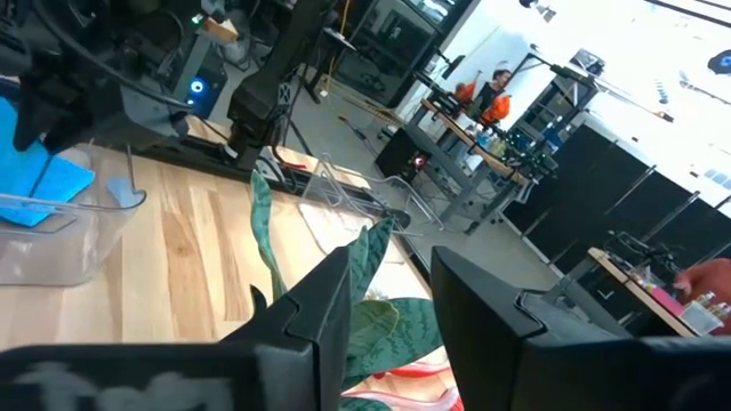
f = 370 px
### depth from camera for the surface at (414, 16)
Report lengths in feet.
roughly 16.1 ft

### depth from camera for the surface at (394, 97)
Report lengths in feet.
roughly 17.4 ft

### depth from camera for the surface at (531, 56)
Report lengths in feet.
roughly 15.1 ft

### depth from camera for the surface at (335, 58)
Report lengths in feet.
roughly 16.0 ft

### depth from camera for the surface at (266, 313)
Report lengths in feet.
roughly 0.2 ft

